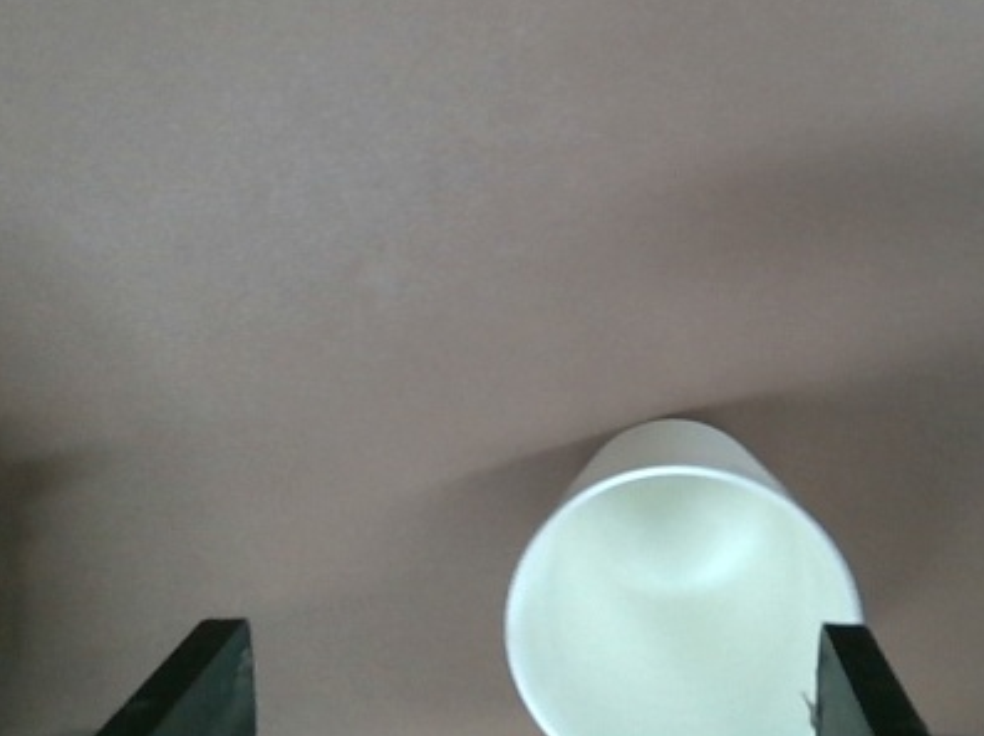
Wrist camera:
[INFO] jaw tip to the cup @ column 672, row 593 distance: 0.130 metres
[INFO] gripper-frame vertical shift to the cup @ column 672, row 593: down by 0.033 metres
